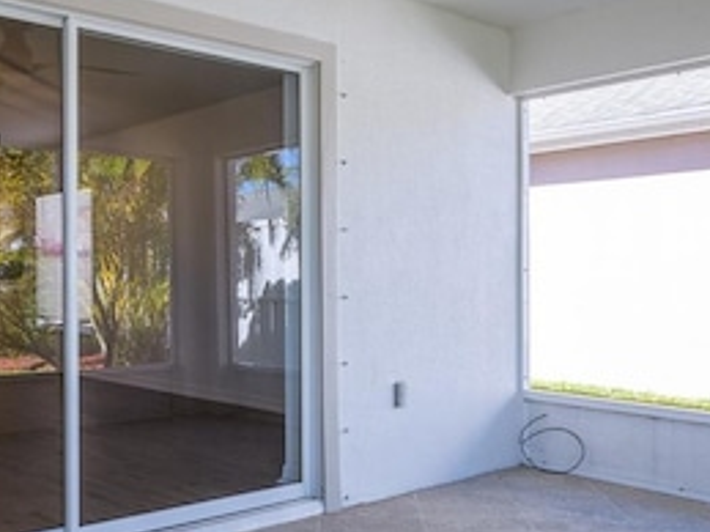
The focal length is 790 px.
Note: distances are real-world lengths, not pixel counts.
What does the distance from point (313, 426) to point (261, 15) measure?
2.04m

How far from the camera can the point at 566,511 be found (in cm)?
409

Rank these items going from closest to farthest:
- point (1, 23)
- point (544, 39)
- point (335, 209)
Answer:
point (1, 23) < point (335, 209) < point (544, 39)

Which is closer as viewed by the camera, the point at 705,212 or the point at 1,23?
the point at 1,23

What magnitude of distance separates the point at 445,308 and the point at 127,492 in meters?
2.05

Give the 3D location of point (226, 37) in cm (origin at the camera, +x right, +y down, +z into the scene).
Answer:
(-60, -105, 359)

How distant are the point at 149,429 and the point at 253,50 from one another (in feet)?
6.70

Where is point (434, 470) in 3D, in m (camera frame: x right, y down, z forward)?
(0.43, 1.16, 4.53)

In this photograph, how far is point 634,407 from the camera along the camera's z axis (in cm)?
467

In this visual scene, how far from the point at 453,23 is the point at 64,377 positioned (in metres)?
2.98

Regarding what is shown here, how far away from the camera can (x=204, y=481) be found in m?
3.87

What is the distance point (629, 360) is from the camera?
5.19m

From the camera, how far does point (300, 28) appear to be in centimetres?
390

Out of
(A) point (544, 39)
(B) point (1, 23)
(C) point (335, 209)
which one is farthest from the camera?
(A) point (544, 39)

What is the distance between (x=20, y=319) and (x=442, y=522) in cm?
229

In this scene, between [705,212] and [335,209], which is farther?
[705,212]

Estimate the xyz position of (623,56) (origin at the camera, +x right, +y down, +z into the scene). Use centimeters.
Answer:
(146, -116, 454)

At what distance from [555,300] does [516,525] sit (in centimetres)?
191

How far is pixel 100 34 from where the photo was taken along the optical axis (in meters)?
3.25

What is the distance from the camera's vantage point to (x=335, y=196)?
13.3ft

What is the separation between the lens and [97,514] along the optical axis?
3.30 m

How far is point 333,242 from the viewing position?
4.03 m

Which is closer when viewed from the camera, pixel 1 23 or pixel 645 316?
pixel 1 23
